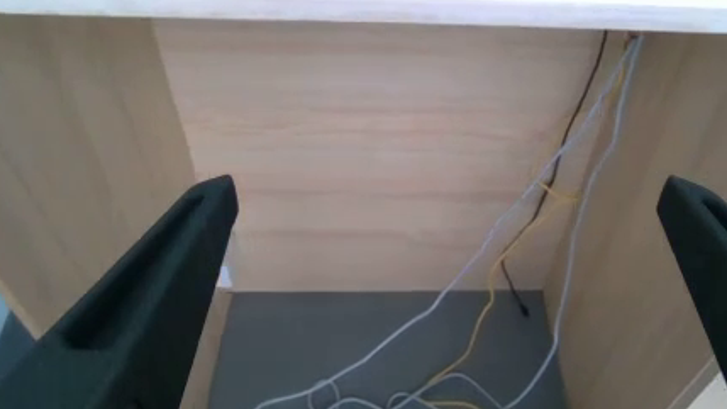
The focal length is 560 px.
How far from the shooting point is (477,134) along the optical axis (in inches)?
39.19

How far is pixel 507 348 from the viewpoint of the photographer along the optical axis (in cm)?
120.7

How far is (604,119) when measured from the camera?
936 mm

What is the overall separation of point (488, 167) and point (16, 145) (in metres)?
0.75

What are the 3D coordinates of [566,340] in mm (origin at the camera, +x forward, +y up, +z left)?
(1139, -287, -429)

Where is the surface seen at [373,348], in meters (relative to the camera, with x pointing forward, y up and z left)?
(1.216, -0.316, -0.023)

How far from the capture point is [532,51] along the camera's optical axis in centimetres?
87.7

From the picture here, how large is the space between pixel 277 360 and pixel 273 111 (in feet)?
1.79

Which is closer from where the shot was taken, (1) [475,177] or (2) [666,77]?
(2) [666,77]

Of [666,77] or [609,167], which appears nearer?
[666,77]

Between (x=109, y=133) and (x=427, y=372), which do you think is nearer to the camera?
(x=109, y=133)

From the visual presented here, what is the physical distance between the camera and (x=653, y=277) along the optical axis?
794mm

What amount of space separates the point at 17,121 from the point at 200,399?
72.1 centimetres

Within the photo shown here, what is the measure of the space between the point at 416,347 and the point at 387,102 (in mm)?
554

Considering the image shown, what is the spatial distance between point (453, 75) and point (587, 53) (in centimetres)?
21.7

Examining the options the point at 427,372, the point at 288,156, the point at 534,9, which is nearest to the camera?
the point at 534,9

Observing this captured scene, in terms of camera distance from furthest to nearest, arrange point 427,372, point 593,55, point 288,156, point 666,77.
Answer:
point 427,372, point 288,156, point 593,55, point 666,77

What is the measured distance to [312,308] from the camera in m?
1.28

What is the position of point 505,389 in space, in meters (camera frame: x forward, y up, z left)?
(1.149, -0.391, -0.300)

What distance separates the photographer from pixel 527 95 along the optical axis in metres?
0.93

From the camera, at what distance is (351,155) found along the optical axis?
1.04m

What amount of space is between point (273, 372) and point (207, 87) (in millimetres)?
602

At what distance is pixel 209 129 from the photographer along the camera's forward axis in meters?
1.01
